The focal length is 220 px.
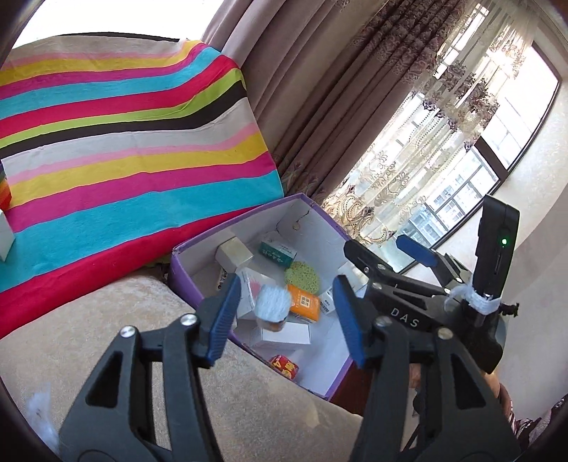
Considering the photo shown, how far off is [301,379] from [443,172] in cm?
104.8

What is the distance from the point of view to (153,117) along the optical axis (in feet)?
1.180

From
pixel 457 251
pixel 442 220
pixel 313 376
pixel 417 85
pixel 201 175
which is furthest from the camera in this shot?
pixel 442 220

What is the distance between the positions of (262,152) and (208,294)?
0.944 ft

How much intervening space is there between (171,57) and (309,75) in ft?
1.756

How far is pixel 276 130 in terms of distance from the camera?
0.929 m

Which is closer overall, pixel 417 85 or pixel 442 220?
pixel 417 85

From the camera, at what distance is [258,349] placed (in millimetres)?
290

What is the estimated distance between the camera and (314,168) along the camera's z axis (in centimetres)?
100.6

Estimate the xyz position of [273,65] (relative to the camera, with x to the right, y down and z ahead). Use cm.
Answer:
(-3.3, -39.1, 44.4)

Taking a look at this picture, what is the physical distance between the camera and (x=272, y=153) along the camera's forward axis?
1.072m

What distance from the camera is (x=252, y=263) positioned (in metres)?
0.405

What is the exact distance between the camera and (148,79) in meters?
0.377

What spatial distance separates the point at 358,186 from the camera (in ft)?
3.567

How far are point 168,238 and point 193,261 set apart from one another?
0.063 metres

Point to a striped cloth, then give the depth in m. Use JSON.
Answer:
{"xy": [124, 149], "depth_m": 0.265}

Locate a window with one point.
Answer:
(462,178)

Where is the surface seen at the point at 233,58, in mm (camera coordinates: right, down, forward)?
(-127, -387, 400)

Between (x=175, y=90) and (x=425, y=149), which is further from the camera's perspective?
(x=425, y=149)
